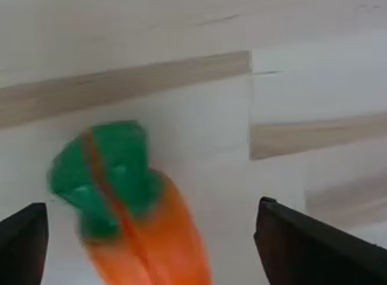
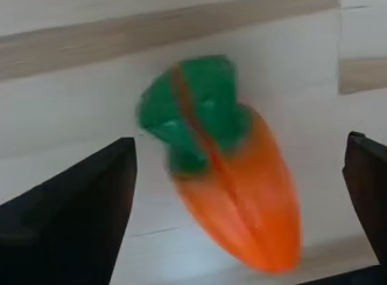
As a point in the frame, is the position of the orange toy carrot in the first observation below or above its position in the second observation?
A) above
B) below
B) below
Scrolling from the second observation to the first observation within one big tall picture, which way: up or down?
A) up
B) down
A) up
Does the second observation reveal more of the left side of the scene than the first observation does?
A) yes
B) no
A) yes
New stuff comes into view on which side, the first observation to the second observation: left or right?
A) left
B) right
A) left
